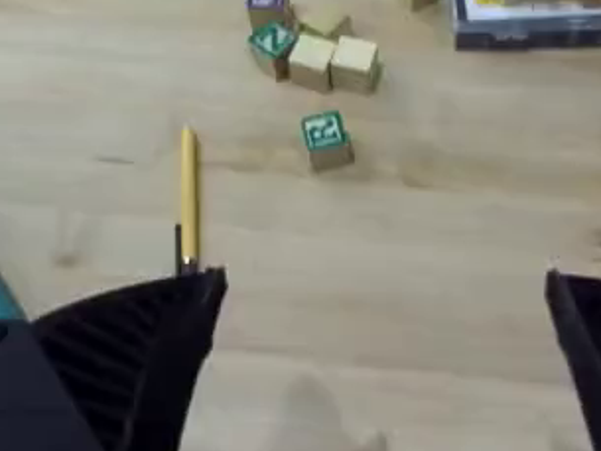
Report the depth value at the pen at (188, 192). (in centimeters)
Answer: 53.4 centimeters
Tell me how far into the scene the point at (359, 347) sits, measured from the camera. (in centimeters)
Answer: 47.5 centimeters
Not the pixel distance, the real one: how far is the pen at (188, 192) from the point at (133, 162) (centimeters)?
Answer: 5.5 centimeters
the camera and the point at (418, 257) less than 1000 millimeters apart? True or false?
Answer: True
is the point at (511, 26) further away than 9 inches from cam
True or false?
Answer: True
